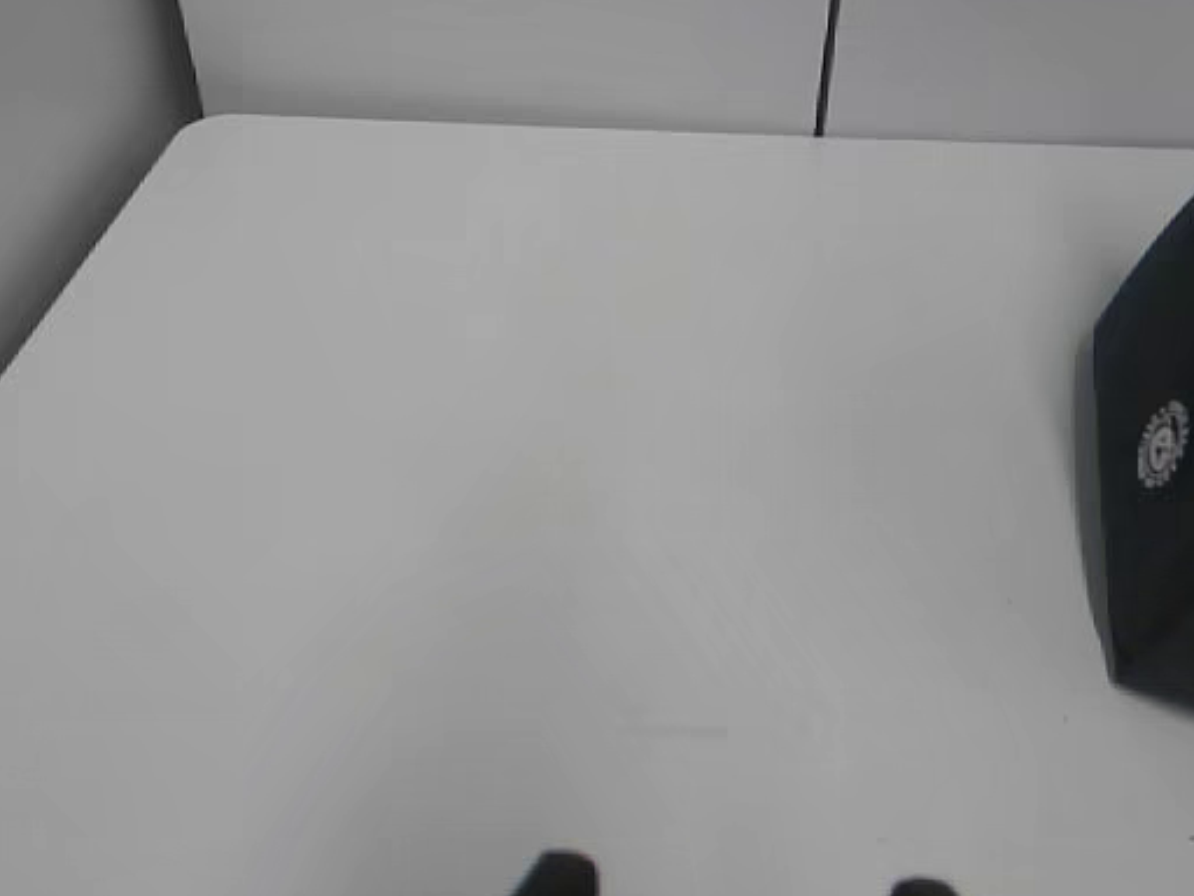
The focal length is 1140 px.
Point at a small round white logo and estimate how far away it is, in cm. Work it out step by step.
Location: (1164, 439)
Edge pixels: (1142, 484), (1181, 407)
Size in the image = sqrt((1181 - 1142)^2 + (484 - 407)^2) = 86 px
True size ≈ 3.2 cm
Distance from the camera = focal length * true size / size in the image = 1140 * 3.2 / 86 = 42.4 cm
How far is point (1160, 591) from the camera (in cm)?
39.3
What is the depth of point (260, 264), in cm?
54.9
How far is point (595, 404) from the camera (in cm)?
49.5
